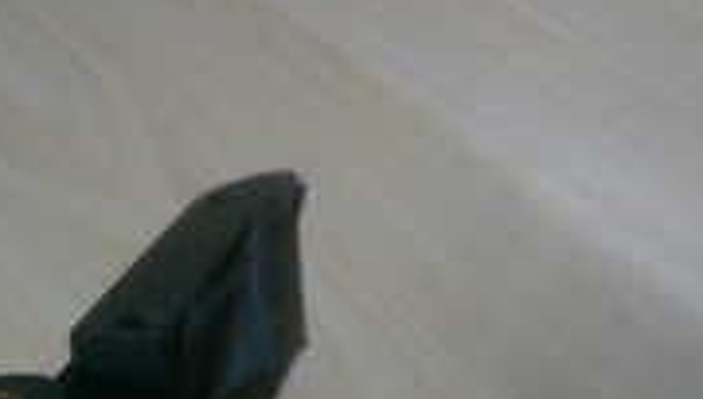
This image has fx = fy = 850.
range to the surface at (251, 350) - 0.09 metres
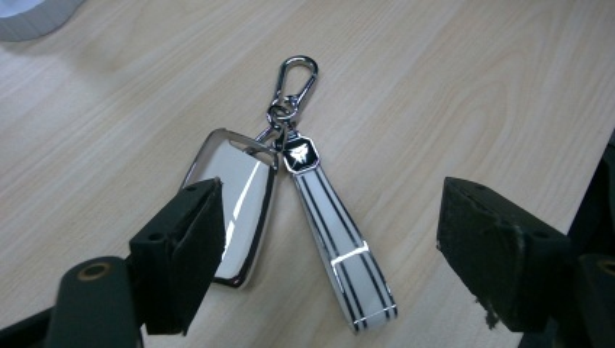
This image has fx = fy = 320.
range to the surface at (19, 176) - 0.15 metres
